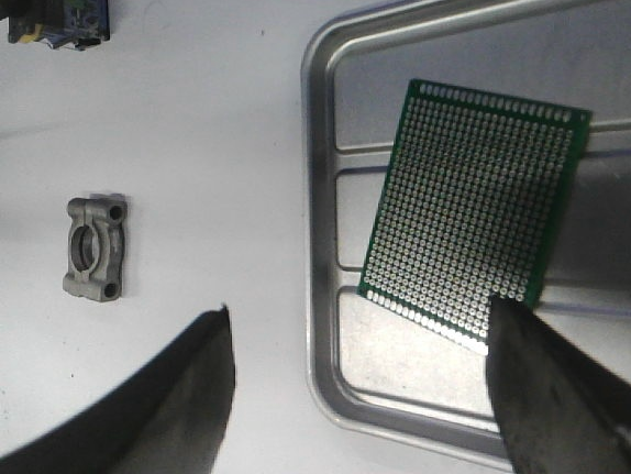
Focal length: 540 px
Relative to the gripper's fingertips, the shallow silver-grey metal tray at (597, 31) is positioned 67 mm right, 61 mm up and 64 mm forward.
Seen from the gripper's frame, the fingertips reach the thin green circuit board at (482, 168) by moving 39 mm right, 19 mm up and 67 mm forward.
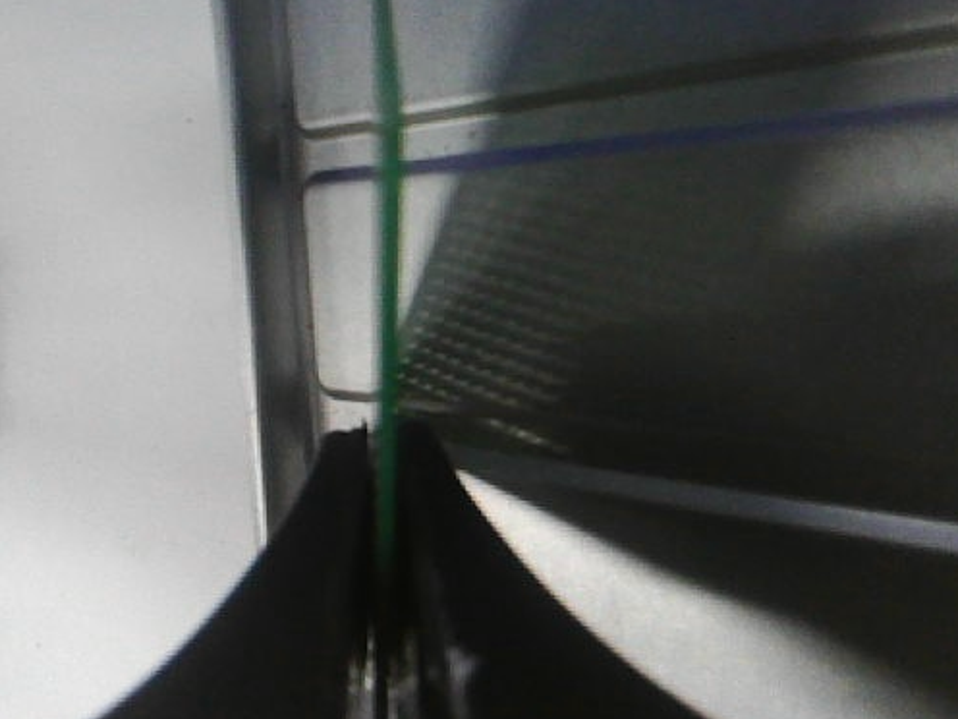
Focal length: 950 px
Relative to the gripper's fingertips, the shallow silver-grey metal tray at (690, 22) is positioned 36 mm right, 55 mm up and 18 mm forward.
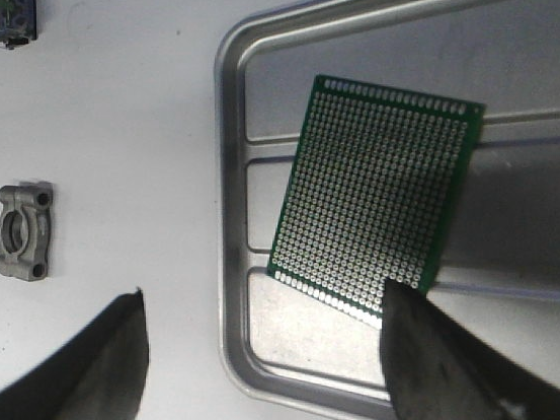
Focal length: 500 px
Relative to the gripper's fingertips, the thin green circuit board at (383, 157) is positioned 41 mm right, 21 mm up and 66 mm forward.
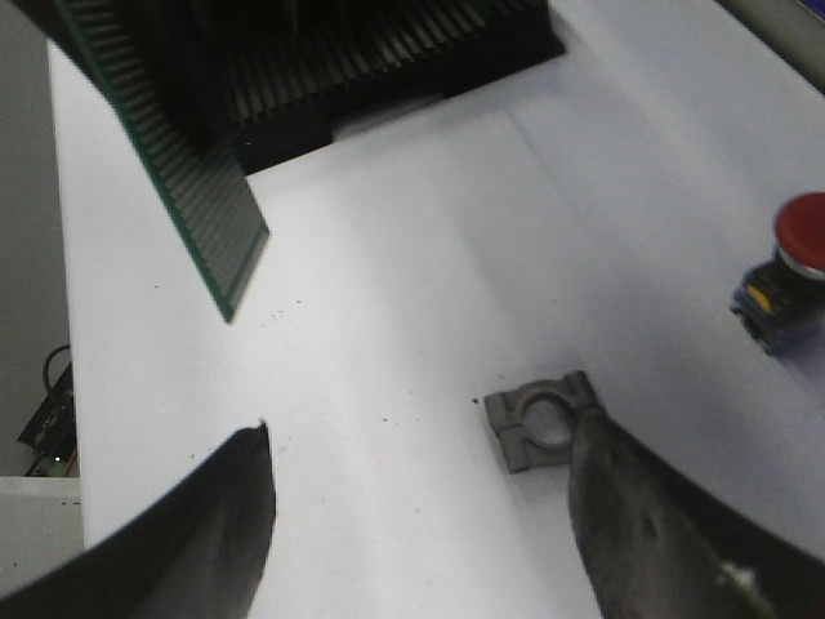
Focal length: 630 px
Relative to the gripper's fingertips, the thin green circuit board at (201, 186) is positioned 55 mm left, 40 mm up and 61 mm forward.
